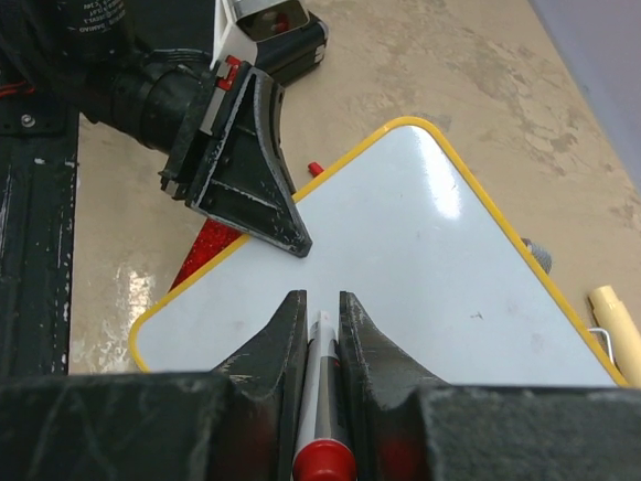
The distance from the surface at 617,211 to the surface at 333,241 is 18.5 in.
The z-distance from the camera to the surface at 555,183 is 22.3 in.
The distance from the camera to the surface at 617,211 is 22.1 in.
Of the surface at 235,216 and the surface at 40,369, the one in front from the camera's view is the surface at 235,216.
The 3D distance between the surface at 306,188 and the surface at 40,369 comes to 11.4 in.
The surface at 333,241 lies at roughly 11.5 in from the camera.
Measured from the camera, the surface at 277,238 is 11.5 in away.
